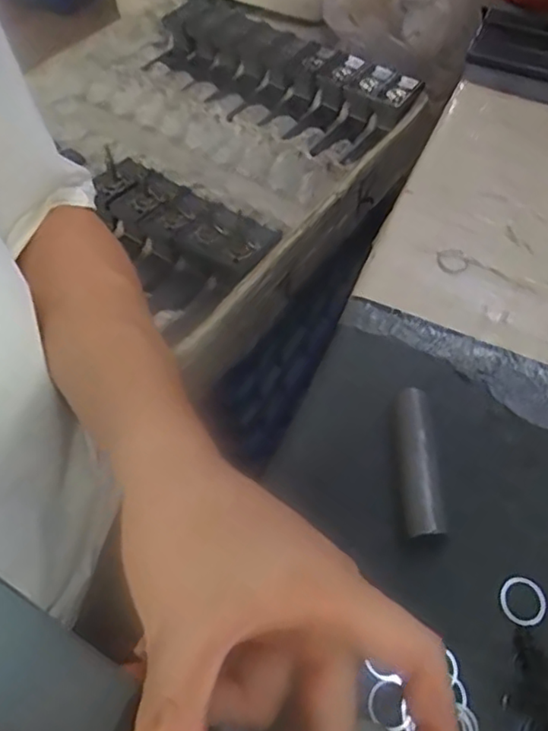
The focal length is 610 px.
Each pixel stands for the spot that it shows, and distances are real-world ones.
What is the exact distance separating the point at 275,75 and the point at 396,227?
1.614 feet

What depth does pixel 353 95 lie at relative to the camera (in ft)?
2.650

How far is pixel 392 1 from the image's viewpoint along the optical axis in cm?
106.6

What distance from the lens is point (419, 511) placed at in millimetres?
349

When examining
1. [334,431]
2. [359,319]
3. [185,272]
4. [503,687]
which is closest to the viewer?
[503,687]

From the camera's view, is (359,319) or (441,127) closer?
(359,319)

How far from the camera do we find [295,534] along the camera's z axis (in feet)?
0.767

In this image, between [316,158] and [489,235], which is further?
[316,158]

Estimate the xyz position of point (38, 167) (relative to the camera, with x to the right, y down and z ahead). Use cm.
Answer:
(-13.6, -11.6, 36.0)

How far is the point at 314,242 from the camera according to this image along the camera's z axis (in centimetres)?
71.4

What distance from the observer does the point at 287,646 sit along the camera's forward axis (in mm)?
239

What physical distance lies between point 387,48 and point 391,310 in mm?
778

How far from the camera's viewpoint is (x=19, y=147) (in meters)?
0.341

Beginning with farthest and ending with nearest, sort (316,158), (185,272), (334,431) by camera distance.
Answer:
(316,158)
(185,272)
(334,431)

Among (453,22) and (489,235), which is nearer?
(489,235)

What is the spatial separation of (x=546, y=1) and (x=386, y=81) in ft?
0.759

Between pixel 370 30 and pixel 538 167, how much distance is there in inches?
26.00

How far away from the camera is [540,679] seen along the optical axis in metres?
0.322

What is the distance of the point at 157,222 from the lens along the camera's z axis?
68.7 centimetres

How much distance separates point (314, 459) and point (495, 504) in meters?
0.115

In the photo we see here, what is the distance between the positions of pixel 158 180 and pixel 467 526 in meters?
0.543

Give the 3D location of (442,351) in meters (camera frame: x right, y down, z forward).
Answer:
(0.123, -0.011, 0.430)

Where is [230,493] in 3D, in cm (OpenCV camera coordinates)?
(-1.6, 5.0, 24.4)
